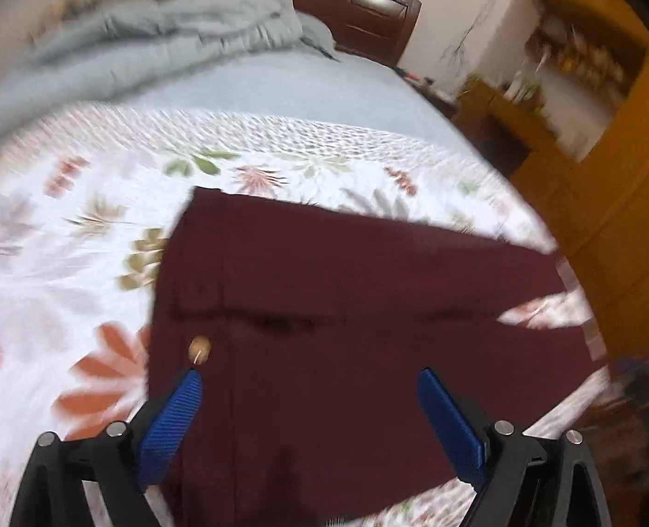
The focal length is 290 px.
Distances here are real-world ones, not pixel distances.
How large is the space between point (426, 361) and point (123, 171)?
1.558ft

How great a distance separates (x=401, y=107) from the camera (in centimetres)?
93.9

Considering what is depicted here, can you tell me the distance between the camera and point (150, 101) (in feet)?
1.540

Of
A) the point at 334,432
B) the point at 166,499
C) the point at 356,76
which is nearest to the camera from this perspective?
the point at 166,499

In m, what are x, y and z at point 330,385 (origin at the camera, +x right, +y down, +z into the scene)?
(0.006, 0.107, 0.236)

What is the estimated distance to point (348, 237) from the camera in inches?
13.62

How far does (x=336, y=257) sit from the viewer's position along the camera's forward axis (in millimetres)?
319

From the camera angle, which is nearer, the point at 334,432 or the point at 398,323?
the point at 334,432

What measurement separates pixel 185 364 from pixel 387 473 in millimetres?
202

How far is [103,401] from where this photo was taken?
0.525 ft

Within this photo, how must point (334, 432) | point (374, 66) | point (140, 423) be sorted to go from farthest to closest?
point (374, 66), point (334, 432), point (140, 423)

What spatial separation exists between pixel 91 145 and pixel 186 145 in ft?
0.579

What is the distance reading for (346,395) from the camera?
0.235 meters

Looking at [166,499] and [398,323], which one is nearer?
[166,499]

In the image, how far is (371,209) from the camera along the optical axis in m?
0.456

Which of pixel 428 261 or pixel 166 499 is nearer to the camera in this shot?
pixel 166 499

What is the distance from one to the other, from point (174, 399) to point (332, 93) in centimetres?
90.7

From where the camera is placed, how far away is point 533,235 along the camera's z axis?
2.251 feet

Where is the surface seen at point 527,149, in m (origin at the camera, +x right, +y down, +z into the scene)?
(1.421, -0.828, 1.504)

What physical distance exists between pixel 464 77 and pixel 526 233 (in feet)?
6.526

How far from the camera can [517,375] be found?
337 millimetres

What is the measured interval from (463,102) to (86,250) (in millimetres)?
2650

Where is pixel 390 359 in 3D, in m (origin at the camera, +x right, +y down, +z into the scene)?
(0.068, 0.097, 0.274)
